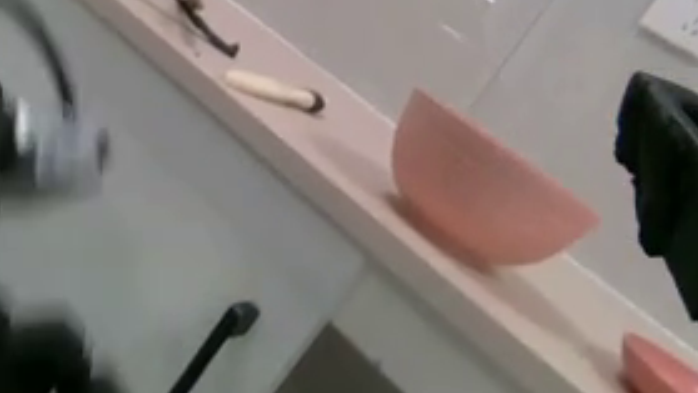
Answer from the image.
Prompt: Which is nearest the camera out of point <151, 381> and point <436, 386>?
Response: Comparing point <151, 381> and point <436, 386>, the smaller distance from the camera belongs to point <436, 386>.

Prompt: Which is nearest the camera out of point <516, 28> and point <111, 216>?
Response: Comparing point <516, 28> and point <111, 216>, the smaller distance from the camera belongs to point <111, 216>.

Prompt: Which is nearest the camera out of point <534, 331> and point <156, 81>?
Response: Comparing point <534, 331> and point <156, 81>, the smaller distance from the camera belongs to point <534, 331>.

Prompt: Please tell me the depth of point <98, 56> as seen from the camera.
Response: From the lens, point <98, 56> is about 58.8cm away.

Prompt: How far is point <98, 56> away from point <151, 381>?
Response: As the crow flies, point <98, 56> to point <151, 381> is 23.8cm.

Prompt: Give the 3D distance separating point <111, 216> and point <516, 28>.
Response: Point <111, 216> and point <516, 28> sit about 68.3cm from each other.

